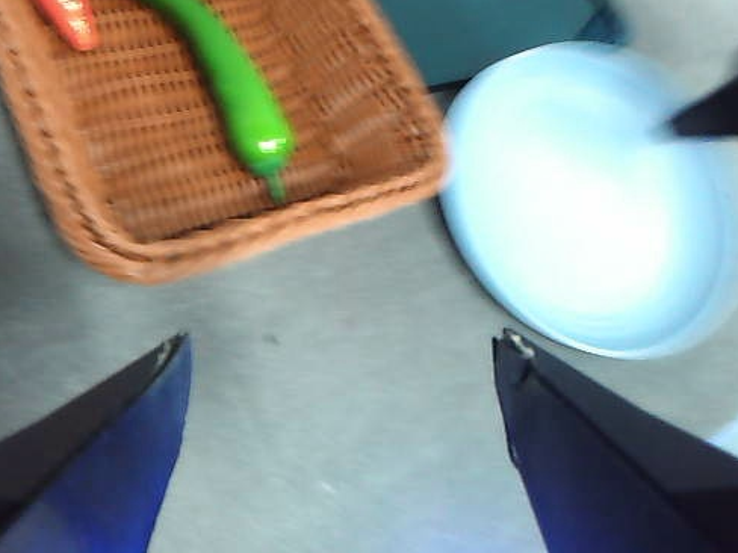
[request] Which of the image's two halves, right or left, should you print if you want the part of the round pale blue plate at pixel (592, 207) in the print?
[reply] right
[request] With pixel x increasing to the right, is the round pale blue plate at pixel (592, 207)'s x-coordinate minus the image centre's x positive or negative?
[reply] positive
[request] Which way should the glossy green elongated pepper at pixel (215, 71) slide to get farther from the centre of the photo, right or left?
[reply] left
